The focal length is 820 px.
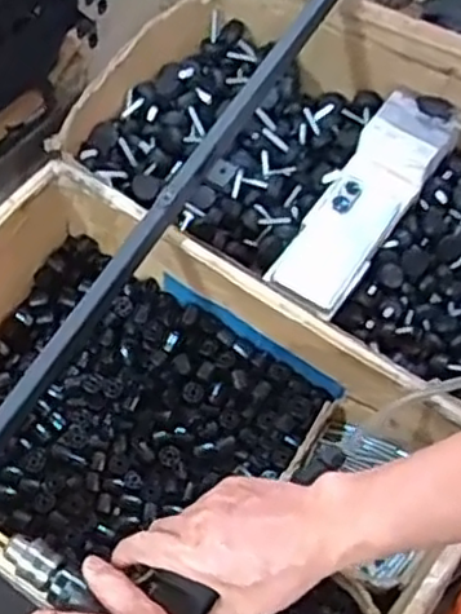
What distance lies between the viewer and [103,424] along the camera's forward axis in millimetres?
856

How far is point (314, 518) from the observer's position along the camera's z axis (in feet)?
1.830

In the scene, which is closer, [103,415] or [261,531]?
[261,531]

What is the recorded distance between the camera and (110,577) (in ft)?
1.917

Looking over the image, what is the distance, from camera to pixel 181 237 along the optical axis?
0.784 meters

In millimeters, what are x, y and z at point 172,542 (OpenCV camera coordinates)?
(-41, 168, 572)

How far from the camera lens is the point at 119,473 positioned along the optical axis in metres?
0.837

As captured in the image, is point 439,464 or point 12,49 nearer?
point 439,464

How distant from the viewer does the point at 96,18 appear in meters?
1.773

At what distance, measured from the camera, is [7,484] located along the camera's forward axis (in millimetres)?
800

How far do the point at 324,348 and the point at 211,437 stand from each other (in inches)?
6.23

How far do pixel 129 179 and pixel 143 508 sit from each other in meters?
0.361

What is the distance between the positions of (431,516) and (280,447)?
32.7cm

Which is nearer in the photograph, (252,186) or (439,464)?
(439,464)

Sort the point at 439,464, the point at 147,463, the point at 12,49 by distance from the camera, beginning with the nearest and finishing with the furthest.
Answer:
the point at 439,464 → the point at 147,463 → the point at 12,49

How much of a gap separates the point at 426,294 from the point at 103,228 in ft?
1.157

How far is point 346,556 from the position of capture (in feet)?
1.785

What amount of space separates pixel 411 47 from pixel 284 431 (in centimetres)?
43.2

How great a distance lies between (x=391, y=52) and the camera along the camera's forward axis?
0.954 m

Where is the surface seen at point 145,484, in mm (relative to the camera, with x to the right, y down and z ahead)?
(-87, 182, 827)

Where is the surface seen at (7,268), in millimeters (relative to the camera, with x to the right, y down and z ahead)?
(-234, -40, 857)

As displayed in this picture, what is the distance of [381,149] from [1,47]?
118.2 centimetres

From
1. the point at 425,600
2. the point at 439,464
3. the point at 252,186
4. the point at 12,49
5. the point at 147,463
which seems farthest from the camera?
the point at 12,49
